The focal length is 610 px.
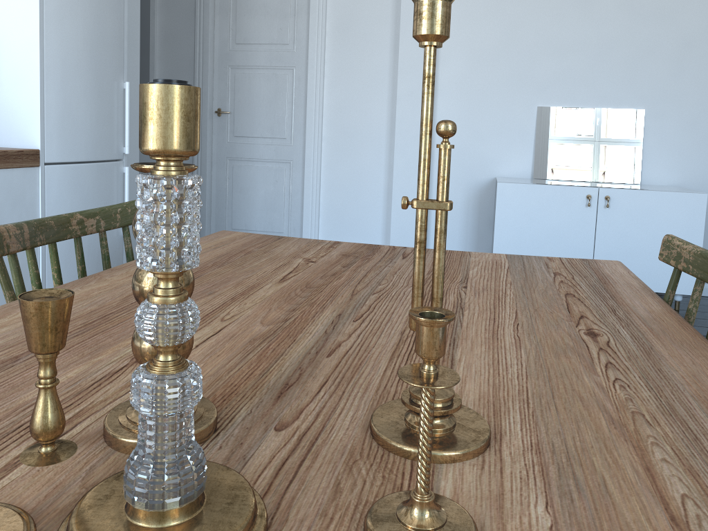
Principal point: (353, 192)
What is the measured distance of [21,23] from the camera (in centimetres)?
251

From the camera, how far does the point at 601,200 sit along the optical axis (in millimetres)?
3686

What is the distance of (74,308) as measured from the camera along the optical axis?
905mm

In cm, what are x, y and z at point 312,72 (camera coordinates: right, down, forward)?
(-31, -90, 454)

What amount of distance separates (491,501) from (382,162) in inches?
161

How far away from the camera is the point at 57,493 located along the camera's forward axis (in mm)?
458

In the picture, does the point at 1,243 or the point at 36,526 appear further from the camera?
the point at 1,243

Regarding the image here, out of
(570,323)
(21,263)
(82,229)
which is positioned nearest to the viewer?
(570,323)

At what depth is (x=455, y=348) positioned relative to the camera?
2.66 ft

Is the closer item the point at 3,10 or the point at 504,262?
the point at 504,262

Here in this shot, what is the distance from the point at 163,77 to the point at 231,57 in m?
0.58

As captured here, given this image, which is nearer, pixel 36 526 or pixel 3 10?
pixel 36 526

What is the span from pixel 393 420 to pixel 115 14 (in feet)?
9.46

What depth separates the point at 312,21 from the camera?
451 centimetres

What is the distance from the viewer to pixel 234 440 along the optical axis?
55cm

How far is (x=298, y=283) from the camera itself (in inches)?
44.3

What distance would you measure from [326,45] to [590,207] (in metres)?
2.19

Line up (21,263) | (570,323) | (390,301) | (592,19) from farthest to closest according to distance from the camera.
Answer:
(592,19)
(21,263)
(390,301)
(570,323)

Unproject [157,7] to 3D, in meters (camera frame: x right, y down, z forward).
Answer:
(-1.54, -1.46, 4.80)

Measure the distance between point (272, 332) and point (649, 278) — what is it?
11.2 feet

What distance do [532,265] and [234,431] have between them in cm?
96

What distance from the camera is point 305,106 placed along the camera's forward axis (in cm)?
467

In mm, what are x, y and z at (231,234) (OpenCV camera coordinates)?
(-321, 109, 1593)
